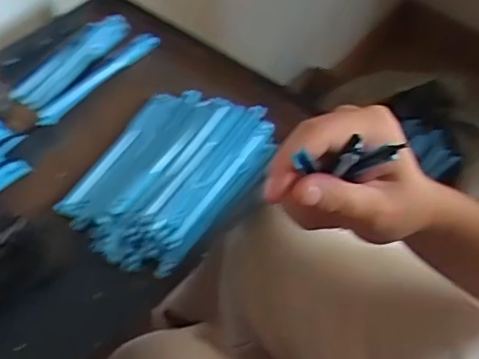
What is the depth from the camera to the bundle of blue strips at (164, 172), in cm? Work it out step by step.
Opposite edges: (259, 105), (115, 265)
True size parallel to the image plane ≈ 16.9 cm
Apparent size = √((259 - 115)² + (265 - 105)²) = 215 px
Focal length ≈ 580 px
Depth = focal length · true size / apparent size = 580 · 16.9 / 215 = 45.6 cm
